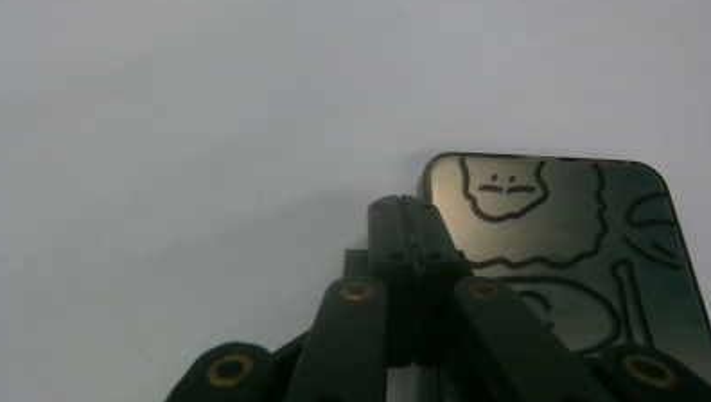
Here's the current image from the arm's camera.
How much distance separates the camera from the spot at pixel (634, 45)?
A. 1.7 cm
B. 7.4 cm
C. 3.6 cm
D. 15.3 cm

D

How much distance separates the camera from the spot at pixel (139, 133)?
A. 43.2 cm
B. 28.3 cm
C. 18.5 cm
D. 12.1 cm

D

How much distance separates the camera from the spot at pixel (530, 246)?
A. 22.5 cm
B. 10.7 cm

B

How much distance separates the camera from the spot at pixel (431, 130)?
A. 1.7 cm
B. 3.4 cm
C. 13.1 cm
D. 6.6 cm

C

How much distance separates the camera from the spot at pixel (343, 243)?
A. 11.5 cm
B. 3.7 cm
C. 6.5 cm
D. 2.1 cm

A

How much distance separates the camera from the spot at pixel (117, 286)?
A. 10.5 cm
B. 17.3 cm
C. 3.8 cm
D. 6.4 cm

A

